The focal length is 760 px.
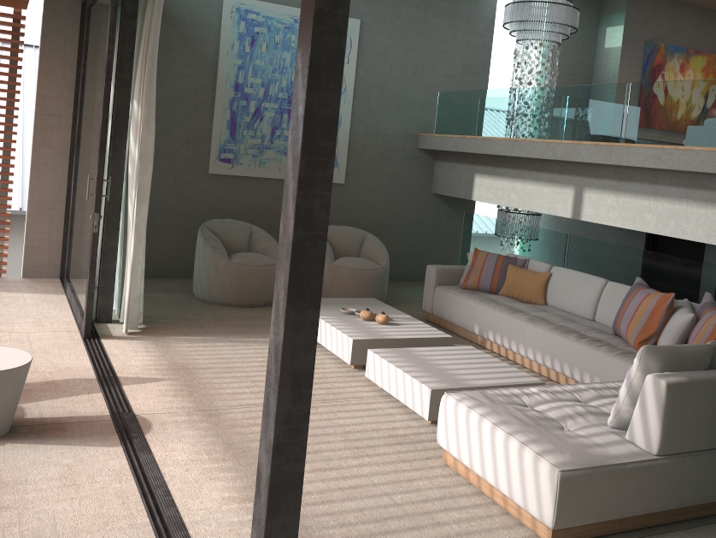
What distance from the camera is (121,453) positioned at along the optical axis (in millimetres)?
4097

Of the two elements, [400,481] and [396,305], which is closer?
[400,481]

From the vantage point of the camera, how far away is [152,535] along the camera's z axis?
132 inches

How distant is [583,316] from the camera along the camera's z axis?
22.0 ft

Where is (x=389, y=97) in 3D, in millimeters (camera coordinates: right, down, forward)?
(398, -2187, 9510)

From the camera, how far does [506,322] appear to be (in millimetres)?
6572

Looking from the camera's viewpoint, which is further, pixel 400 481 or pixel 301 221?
pixel 400 481

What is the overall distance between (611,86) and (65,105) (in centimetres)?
558

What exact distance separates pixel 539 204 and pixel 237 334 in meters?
3.53

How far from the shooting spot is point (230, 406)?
487 centimetres

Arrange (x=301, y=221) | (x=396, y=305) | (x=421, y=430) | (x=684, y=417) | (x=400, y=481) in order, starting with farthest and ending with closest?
(x=396, y=305), (x=421, y=430), (x=400, y=481), (x=684, y=417), (x=301, y=221)

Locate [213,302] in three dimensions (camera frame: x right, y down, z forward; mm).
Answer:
(-1443, 324, 7647)

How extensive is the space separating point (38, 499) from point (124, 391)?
4.71 ft

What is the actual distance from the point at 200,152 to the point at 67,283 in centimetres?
212

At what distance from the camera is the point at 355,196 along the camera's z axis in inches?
376

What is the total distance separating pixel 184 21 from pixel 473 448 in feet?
20.3

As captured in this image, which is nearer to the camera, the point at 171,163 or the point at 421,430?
the point at 421,430

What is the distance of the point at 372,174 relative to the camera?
31.5ft

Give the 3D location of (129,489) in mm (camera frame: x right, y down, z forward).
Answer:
(-1076, 1031, 3721)

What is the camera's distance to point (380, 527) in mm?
3545

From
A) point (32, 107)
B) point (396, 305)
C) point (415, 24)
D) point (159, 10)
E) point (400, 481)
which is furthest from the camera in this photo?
point (32, 107)

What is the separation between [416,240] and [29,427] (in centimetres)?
642

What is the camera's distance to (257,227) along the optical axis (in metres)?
8.34
